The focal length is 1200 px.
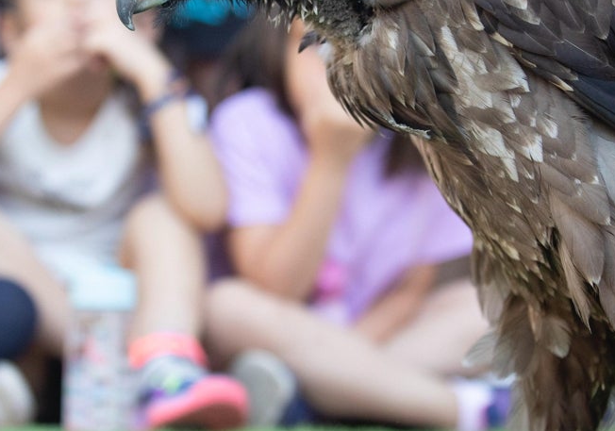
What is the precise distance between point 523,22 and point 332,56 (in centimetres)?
52

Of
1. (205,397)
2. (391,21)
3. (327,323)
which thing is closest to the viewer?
(391,21)

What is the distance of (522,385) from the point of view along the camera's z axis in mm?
2966

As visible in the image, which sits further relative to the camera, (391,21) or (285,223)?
(285,223)

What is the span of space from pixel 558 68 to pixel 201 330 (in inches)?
84.1

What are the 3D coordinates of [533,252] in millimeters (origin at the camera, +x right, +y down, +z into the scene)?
(475, 77, 2563)

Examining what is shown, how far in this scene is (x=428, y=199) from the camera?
4.67 meters

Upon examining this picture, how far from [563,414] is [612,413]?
1.84ft

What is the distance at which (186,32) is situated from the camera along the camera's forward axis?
5.04m

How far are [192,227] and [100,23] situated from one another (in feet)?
2.77

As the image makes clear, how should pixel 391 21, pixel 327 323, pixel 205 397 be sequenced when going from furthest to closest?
pixel 327 323 → pixel 205 397 → pixel 391 21

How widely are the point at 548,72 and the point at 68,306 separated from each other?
228 cm

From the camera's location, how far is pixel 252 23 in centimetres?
463

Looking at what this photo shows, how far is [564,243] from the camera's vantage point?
2.42 meters

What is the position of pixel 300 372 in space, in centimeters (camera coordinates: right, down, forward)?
(-3, 53, 413)

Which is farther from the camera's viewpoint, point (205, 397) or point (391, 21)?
point (205, 397)

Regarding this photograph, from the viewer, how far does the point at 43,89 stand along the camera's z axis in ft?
14.0

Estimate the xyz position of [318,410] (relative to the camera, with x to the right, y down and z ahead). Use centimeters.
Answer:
(4, 68, 423)

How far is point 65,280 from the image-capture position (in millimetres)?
4335

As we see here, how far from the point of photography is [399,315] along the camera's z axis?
4.60 meters

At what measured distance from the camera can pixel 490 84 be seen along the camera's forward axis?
242 cm

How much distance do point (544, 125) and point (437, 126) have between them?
23cm

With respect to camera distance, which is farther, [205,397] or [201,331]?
[201,331]
